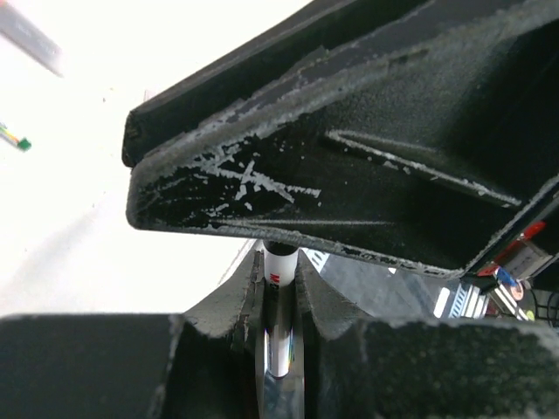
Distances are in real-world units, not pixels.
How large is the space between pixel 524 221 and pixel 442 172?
23 mm

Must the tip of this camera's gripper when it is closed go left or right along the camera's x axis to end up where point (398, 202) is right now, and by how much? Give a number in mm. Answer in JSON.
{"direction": "right", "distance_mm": 28}

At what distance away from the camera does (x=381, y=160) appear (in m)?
0.07

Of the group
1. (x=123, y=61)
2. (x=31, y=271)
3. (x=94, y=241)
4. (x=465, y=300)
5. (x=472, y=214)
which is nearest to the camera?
(x=472, y=214)

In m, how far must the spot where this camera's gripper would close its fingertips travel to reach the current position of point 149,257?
0.28

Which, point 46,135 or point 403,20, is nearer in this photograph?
point 403,20

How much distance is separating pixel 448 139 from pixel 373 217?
24 mm

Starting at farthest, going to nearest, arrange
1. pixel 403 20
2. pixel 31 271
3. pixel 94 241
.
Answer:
pixel 94 241 > pixel 31 271 > pixel 403 20

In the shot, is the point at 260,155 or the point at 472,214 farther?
the point at 472,214

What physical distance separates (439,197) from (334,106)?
0.04 m

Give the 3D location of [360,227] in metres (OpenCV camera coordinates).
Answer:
(0.019, 0.003, 0.083)

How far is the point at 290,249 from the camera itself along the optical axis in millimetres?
105

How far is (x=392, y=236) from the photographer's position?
86 mm

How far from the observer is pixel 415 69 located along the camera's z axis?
5.6cm

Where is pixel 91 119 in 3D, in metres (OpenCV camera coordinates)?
(-0.201, -0.100, 0.361)

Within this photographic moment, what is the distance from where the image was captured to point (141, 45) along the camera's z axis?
0.40 metres

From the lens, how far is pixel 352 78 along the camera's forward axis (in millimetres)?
55

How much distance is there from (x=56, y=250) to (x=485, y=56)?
0.38 meters

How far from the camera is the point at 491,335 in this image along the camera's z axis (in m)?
0.03

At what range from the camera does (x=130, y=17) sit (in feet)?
1.29

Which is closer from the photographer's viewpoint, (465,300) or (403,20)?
(403,20)

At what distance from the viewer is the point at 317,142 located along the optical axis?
6.3 cm

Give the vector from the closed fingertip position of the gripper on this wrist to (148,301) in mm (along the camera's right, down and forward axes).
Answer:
(-146, 81, 230)

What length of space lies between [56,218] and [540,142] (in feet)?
1.26

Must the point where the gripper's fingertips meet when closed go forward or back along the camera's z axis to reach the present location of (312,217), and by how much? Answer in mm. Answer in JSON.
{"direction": "back", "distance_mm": 73}

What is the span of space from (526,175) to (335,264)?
47.8 cm

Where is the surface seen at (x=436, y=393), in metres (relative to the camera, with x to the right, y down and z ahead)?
(0.013, 0.016, 0.029)
